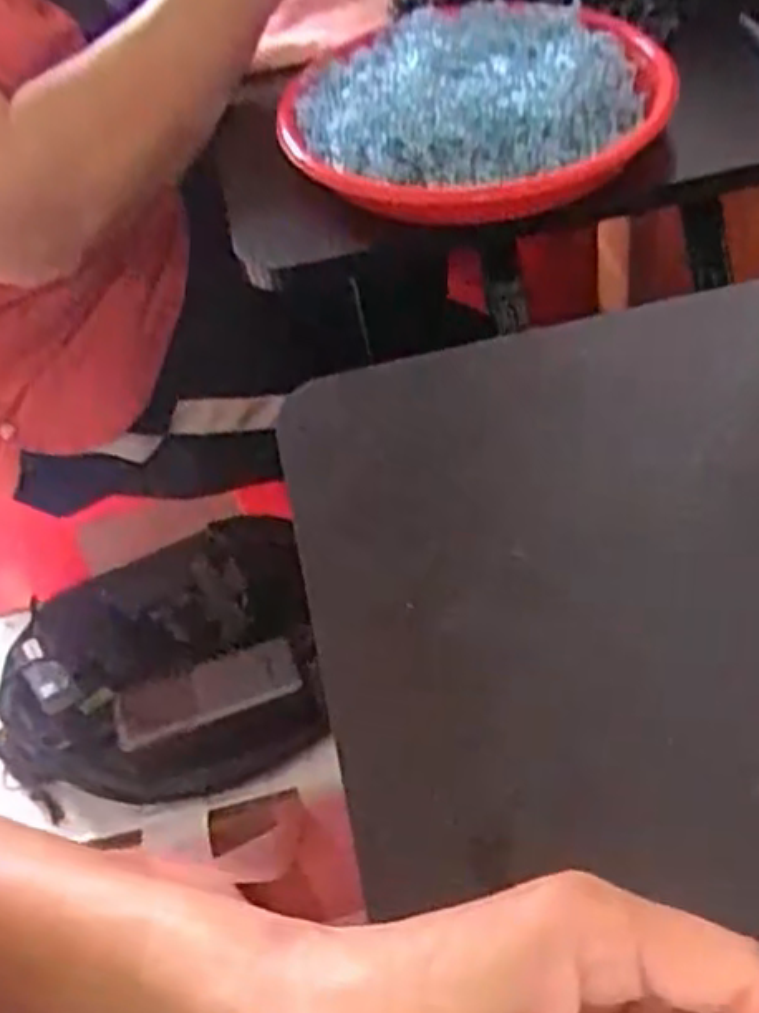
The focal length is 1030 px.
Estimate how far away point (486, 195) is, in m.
0.597
